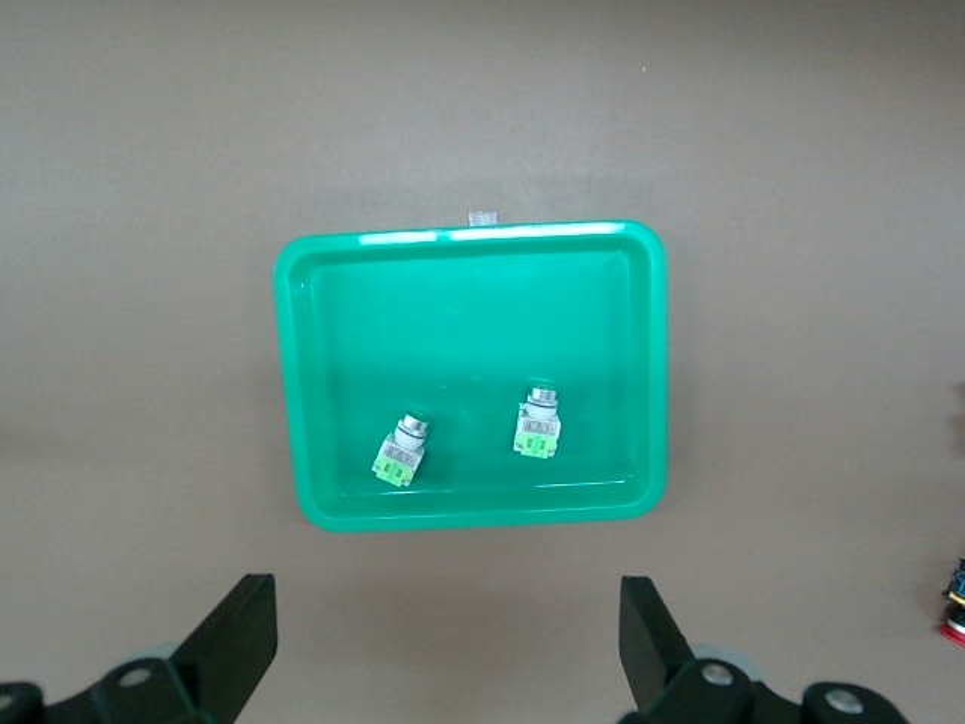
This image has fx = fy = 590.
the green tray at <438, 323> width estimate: 13.1 inches
